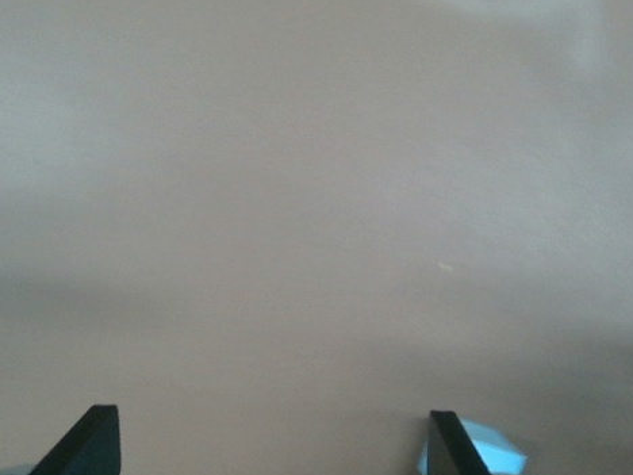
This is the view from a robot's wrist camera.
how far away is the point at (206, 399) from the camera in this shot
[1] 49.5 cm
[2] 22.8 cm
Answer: 1
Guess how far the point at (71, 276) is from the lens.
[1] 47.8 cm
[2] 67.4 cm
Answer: 1
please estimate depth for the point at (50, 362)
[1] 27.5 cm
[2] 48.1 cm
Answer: 2
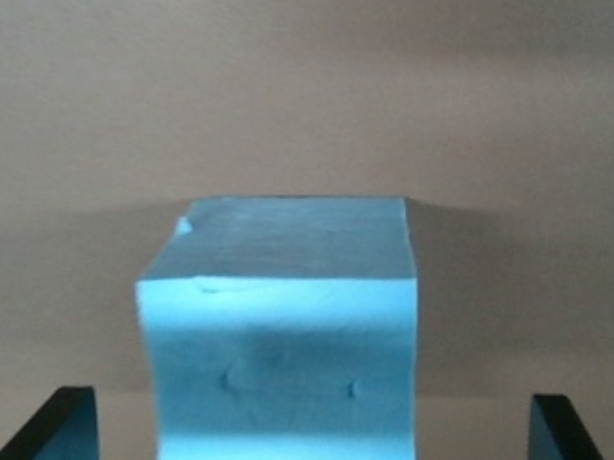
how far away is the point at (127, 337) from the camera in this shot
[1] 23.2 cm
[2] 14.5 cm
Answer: 1
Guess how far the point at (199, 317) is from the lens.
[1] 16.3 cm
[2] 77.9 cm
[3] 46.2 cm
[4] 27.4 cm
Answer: 1
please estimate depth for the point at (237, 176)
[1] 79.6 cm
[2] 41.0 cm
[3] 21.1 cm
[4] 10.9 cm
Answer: 3
